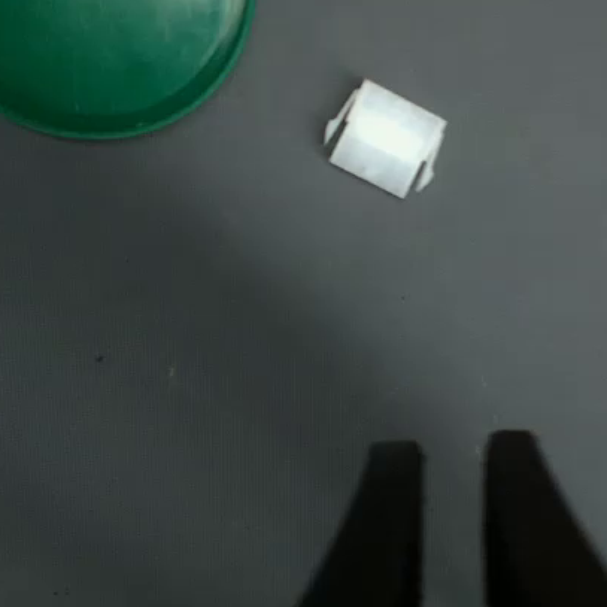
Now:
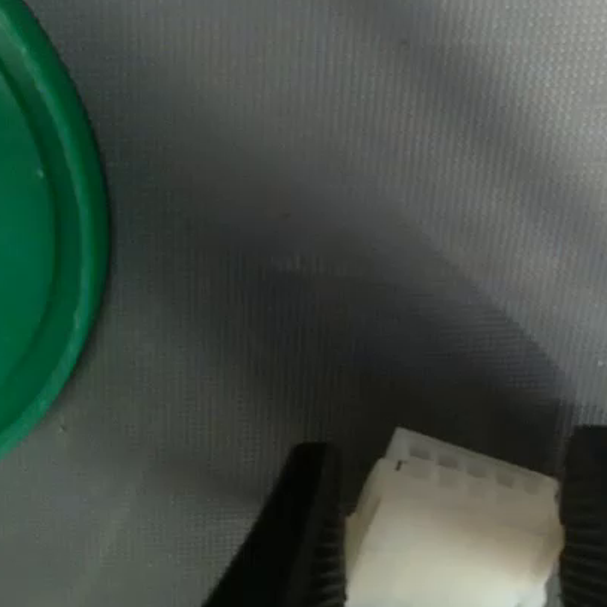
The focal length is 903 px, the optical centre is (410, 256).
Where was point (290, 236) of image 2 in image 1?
out of view
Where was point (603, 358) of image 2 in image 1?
[491, 36]
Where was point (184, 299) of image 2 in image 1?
[289, 21]
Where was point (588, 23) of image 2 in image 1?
out of view
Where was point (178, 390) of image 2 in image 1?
[287, 73]
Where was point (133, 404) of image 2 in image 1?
[265, 83]
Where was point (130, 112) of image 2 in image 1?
out of view
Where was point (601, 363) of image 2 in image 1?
[491, 39]
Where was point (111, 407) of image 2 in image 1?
[254, 86]
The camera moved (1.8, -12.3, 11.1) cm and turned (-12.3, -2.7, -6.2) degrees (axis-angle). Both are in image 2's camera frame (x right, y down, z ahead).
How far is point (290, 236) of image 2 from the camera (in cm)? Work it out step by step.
Same point in image 1: out of view, so can't triangulate
Depth ≈ 11.4 cm
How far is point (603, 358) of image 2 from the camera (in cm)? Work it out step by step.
Same point in image 1: (491, 36)
Lens distortion: small
Corrected for the turn = (491, 36) rotated by (12.3, 2.7, 6.2) degrees = (579, -172)
Shift in y = -172 - 358 = -530 px
Pixels from centre = -172 - 256 = -428 px
Depth = (focal length × move down - pixels from centre × move ahead) / shift = (903 × (-12.3) - (-428) × 11.1) / (-530) = (-11106.9 - (-4750.8)) / (-530) = -6356.1 / (-530) = 12.0 cm
